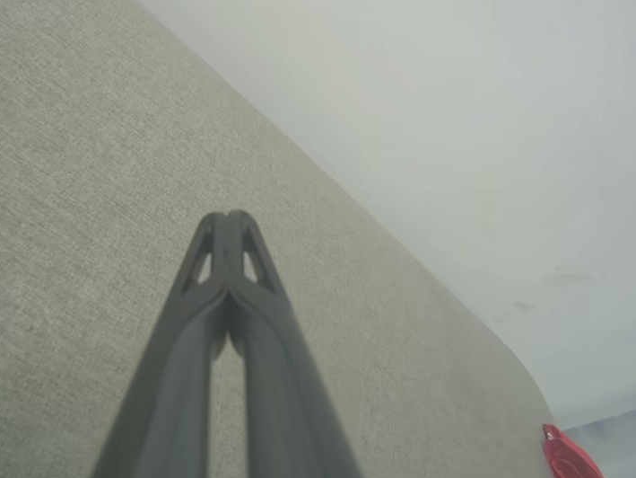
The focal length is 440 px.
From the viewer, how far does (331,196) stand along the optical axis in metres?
0.46

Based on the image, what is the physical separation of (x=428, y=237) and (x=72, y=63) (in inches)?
27.10

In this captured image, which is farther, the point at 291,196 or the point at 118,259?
the point at 291,196

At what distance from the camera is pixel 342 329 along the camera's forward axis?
33.8 cm

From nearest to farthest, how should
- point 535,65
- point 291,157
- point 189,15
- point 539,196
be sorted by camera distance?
point 291,157, point 189,15, point 535,65, point 539,196

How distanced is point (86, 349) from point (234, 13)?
517 mm

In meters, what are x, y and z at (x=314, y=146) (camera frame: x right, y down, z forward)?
(-0.004, -0.147, 0.694)

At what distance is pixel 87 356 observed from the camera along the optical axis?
0.18 meters

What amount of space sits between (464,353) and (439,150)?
1.086 feet

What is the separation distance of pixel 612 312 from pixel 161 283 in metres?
1.00

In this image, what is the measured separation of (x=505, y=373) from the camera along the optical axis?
1.951ft

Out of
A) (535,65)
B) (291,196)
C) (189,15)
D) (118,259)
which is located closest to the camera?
(118,259)

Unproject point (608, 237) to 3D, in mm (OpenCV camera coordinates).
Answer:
(504, -5, 843)

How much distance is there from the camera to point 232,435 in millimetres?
224

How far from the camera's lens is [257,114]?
16.96 inches

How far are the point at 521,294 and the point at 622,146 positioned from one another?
33.2 cm

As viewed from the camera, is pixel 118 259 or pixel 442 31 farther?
pixel 442 31

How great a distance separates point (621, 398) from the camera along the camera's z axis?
1.18 meters

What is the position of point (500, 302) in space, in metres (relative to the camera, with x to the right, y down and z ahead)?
(0.357, 0.122, 0.949)

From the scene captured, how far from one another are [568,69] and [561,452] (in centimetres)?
48.9

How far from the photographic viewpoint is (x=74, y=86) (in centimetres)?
24.1

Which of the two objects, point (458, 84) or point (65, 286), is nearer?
point (65, 286)

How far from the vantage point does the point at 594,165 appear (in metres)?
0.74
